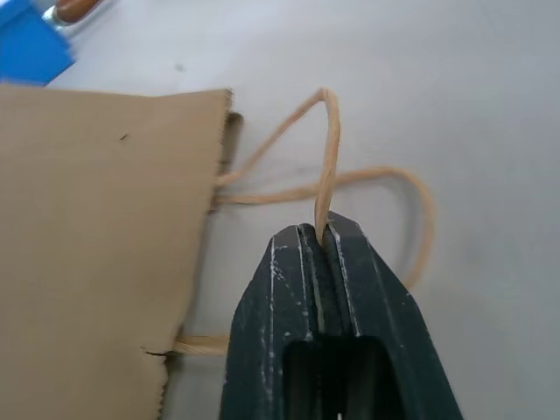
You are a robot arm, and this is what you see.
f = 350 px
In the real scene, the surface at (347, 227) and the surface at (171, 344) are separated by 6.1cm, point to point.
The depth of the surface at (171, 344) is 9.9cm.
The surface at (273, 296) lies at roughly 6.1cm from the camera.
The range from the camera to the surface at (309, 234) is 8.1cm.
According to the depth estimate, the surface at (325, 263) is 7.3cm from the camera.
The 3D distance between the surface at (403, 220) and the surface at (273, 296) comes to 6.3cm.
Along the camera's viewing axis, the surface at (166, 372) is 9.8cm out.
